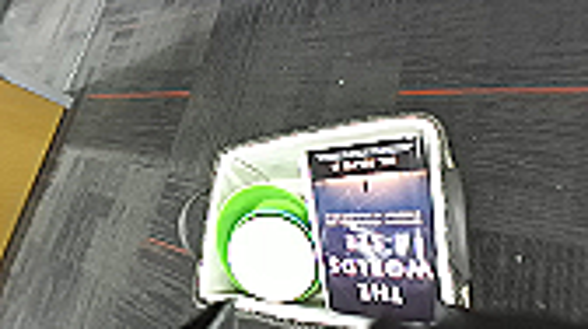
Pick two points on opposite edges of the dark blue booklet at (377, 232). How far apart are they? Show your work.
True size ≈ 15.8 cm
Edges: (315, 238), (430, 228)
Apparent size = √((430 - 315)² + (238 - 228)²) = 115 px
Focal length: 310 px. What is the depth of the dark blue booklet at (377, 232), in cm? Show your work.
Depth = focal length · true size / apparent size = 310 · 15.8 / 115 = 42.6 cm
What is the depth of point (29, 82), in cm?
118.8
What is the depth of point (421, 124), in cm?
41.6
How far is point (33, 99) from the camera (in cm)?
121.4
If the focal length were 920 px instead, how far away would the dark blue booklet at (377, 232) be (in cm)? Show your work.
Depth = focal length · true size / apparent size = 920 · 15.8 / 115 = 126.4 cm
